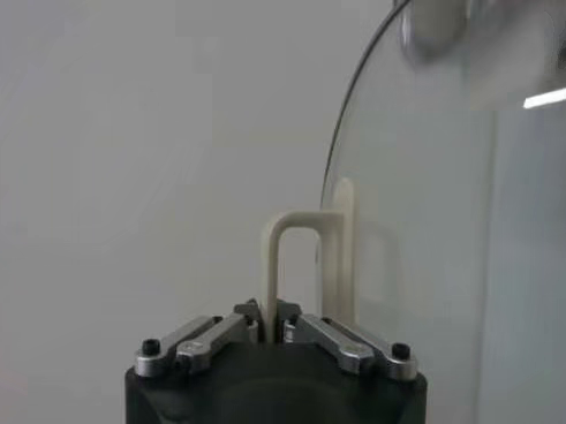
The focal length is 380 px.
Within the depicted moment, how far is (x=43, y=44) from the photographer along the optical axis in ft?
1.753

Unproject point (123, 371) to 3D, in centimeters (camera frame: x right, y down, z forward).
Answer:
(-23.8, 23.8, 54.4)

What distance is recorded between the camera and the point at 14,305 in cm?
52.9

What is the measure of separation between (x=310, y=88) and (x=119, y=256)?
379 millimetres

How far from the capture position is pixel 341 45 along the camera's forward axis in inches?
22.52

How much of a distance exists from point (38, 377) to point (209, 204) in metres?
0.366

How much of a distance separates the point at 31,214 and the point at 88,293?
0.144 meters

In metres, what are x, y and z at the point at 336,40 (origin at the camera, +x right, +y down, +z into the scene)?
(0.077, -0.254, 0.572)

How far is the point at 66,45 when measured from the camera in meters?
0.537

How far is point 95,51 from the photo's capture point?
54.2 cm

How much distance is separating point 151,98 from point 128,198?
154 millimetres

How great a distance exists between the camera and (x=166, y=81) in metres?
0.554

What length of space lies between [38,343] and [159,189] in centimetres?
29.5

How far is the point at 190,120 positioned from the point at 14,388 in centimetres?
48.3

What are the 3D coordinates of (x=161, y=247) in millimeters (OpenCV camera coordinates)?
(-181, 52, 551)

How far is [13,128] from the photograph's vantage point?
53.0cm

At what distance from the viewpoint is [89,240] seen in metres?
0.542

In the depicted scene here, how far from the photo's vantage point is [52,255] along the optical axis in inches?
21.09
